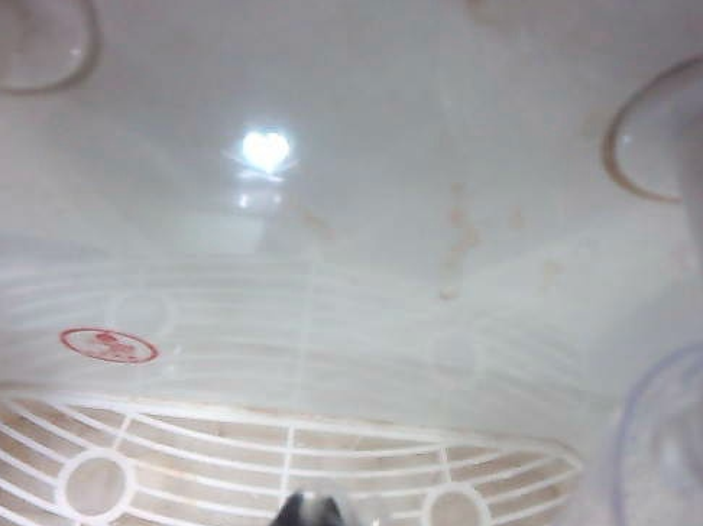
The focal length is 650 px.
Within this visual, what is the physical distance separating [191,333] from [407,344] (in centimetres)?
5.7

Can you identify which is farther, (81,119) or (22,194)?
(22,194)

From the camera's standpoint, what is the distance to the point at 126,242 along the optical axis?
0.134 metres

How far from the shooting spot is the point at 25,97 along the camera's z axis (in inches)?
3.86

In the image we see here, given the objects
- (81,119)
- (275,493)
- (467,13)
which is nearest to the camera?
(467,13)

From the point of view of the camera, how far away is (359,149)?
101 millimetres

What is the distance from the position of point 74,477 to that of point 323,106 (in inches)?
7.06

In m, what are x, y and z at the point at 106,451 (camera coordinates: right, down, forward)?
(-0.082, 0.063, 0.225)

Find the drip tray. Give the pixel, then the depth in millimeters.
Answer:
(259,484), 227 millimeters

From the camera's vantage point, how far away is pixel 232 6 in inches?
3.16

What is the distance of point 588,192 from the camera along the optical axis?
4.16 inches

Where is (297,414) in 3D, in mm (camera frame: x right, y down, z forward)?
(-19, 53, 234)

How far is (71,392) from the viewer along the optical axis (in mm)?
227

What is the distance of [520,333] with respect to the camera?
0.513 ft

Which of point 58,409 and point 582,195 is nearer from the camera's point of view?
point 582,195

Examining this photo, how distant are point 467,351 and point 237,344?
0.202 ft

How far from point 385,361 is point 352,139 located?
0.310 feet

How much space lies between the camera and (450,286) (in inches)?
5.44
